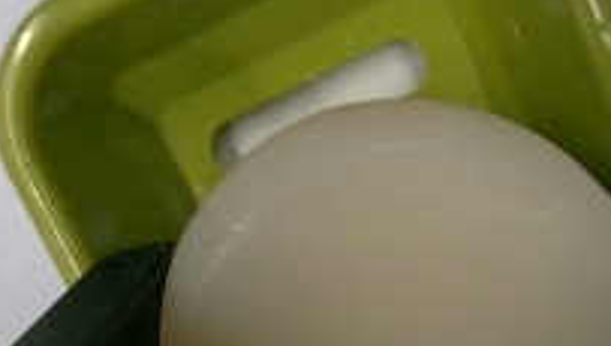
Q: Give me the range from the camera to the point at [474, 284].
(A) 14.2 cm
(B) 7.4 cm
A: B
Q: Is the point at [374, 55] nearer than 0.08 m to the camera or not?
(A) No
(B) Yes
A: A
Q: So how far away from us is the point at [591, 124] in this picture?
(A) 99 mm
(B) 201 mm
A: A
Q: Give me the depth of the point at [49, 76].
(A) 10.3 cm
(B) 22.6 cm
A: A
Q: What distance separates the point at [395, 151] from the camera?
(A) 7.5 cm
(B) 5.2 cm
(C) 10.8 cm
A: A
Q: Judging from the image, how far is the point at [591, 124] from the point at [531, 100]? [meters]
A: 0.015 m
